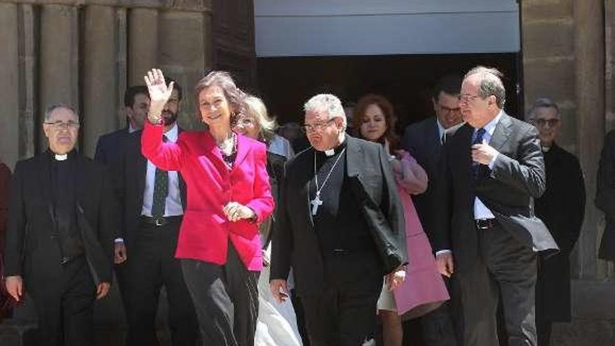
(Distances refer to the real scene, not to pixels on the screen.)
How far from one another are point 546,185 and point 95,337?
11.8 feet

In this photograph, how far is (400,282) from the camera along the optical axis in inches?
516

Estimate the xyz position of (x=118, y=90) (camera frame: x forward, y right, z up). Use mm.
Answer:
(17625, -1242, 542)

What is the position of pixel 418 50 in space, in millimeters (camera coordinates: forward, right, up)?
(21516, 889, 981)

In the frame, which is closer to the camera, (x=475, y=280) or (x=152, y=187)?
(x=475, y=280)

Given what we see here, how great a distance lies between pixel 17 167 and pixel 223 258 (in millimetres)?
3001

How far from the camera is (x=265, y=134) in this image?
15695mm

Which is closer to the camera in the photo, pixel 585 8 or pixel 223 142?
pixel 223 142

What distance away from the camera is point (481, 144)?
12.7 meters

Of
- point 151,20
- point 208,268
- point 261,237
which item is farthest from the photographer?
point 151,20

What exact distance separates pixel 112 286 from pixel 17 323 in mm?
916

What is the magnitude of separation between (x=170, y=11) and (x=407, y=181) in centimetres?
383

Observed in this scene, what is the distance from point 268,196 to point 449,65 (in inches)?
423

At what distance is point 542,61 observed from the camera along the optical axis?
17.4 m

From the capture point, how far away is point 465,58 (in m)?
23.7

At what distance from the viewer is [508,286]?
12.9 meters

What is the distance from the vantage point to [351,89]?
24.1 m

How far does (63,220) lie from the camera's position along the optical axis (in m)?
15.2

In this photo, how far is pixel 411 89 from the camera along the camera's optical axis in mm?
23687

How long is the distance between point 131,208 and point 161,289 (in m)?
1.76

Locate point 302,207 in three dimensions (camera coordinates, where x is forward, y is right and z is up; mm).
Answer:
(13039, -25, -170)

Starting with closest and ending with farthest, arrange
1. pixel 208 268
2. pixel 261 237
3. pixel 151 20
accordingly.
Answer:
pixel 208 268 < pixel 261 237 < pixel 151 20

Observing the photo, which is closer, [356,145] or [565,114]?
[356,145]
